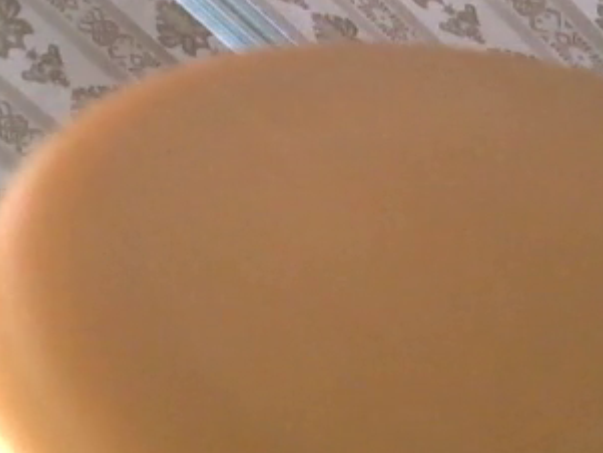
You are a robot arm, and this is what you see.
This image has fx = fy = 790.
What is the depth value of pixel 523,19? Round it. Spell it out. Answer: Sixty-seven centimetres
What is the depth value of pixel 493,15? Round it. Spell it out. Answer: Sixty-eight centimetres
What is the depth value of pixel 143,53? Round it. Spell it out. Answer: Eighty-three centimetres
